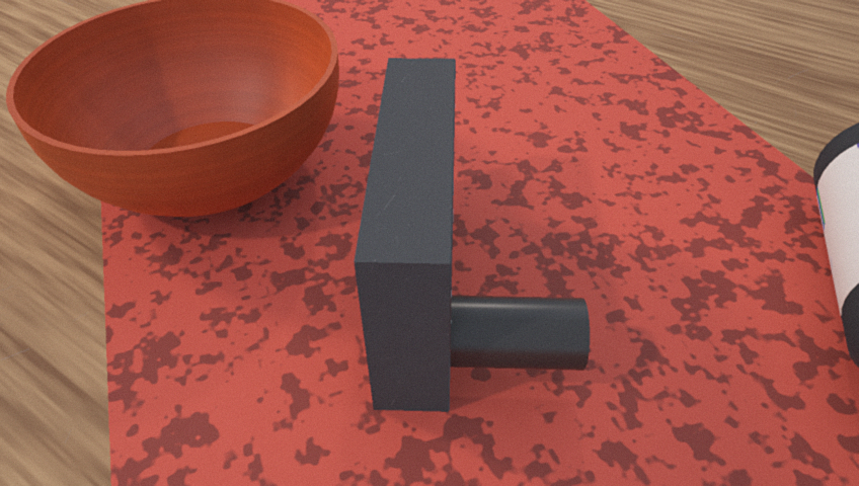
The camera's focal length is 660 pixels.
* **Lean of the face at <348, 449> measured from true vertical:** 90 deg
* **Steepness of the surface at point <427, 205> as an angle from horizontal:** 0 deg
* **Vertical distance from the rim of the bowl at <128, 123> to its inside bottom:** 62 millimetres
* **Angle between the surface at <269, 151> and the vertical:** 8 deg
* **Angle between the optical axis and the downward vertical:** 46 deg
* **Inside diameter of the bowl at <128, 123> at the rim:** 147 millimetres
